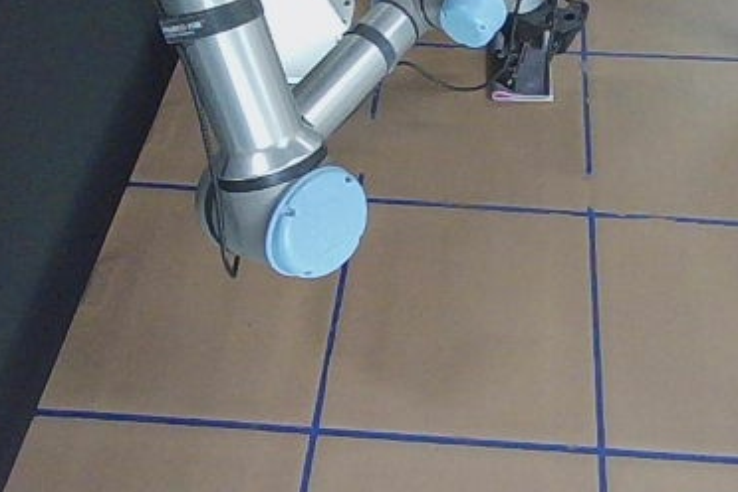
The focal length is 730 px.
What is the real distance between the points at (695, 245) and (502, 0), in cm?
53.3
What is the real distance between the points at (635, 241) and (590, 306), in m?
0.15
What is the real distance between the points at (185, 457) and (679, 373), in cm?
70.7
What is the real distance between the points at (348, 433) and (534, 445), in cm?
25.9
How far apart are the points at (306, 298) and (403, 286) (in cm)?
15.2
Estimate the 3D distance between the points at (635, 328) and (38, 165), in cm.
96.6
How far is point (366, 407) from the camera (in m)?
1.04
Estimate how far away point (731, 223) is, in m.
1.23
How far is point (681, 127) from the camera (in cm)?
135.1
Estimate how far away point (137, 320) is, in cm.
112.1
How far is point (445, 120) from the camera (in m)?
1.35
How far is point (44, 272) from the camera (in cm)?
121.3
